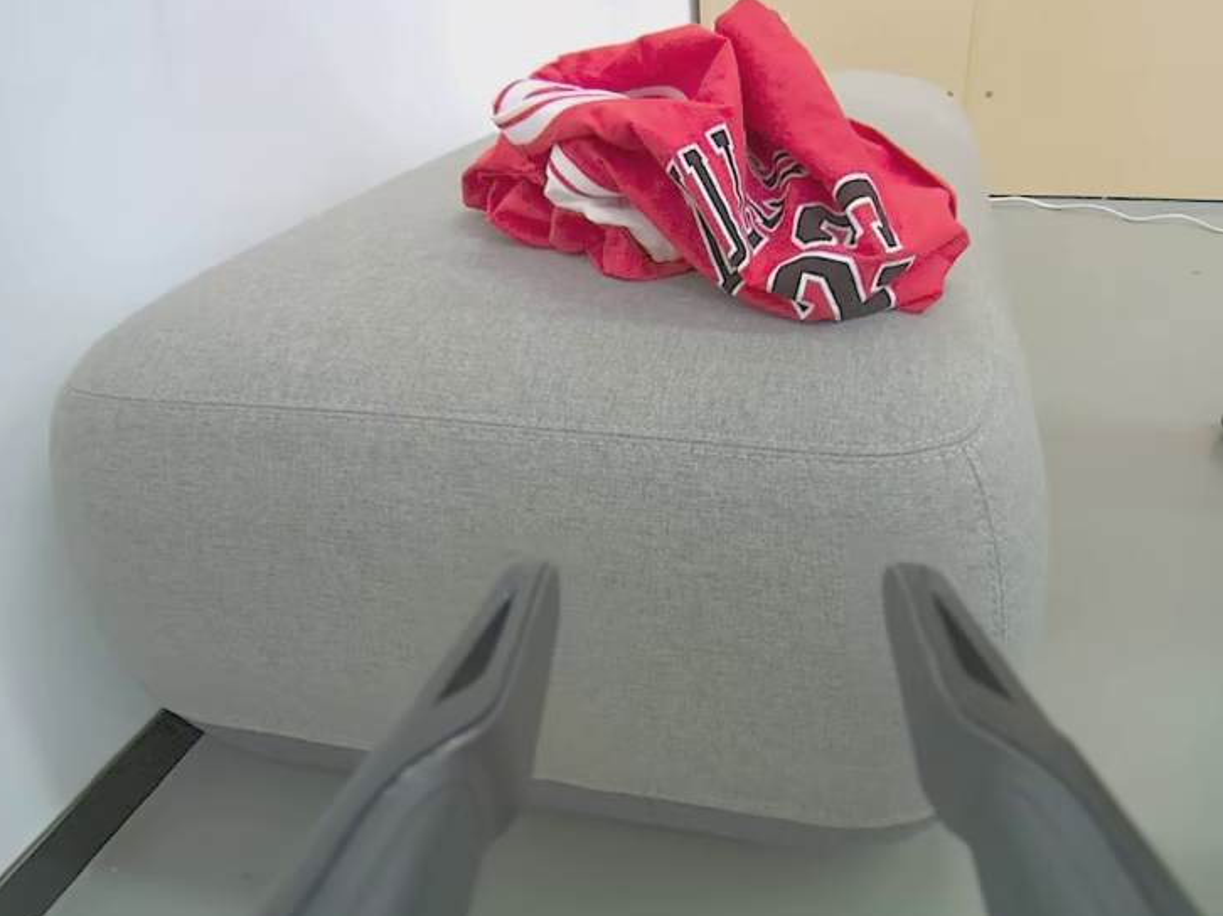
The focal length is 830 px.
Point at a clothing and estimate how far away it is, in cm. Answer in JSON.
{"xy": [740, 175], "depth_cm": 38.3}
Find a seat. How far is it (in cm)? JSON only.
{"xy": [538, 447], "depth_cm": 36.4}
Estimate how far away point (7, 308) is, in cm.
45.0
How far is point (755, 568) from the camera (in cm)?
35.4
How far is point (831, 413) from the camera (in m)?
0.356
